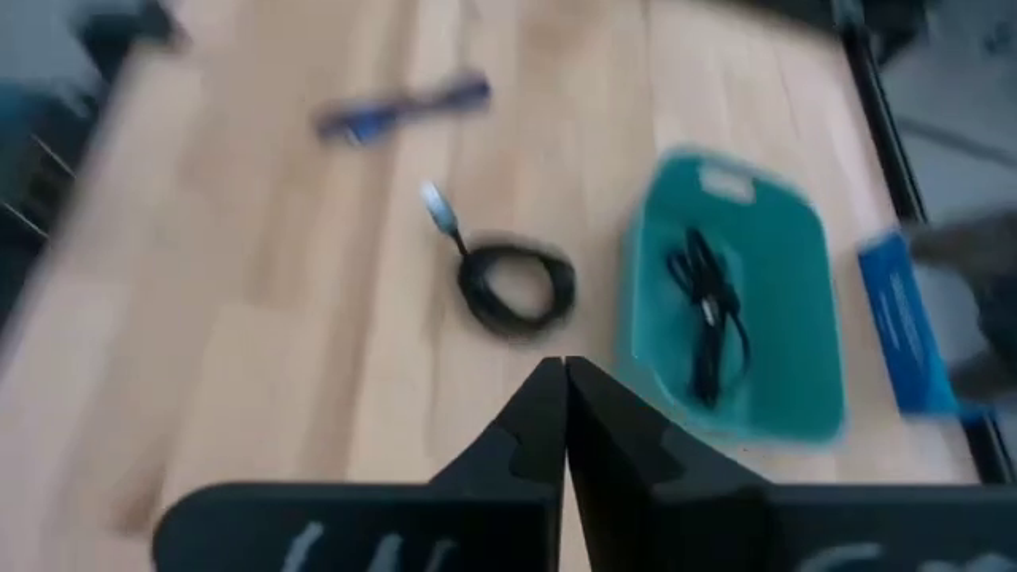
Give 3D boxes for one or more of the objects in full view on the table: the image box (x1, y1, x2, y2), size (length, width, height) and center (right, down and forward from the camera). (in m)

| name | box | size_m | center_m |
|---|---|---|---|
| black coiled cable | [666, 229, 750, 408] | [0.128, 0.039, 0.039] | [0.152, 0.024, 0.393] |

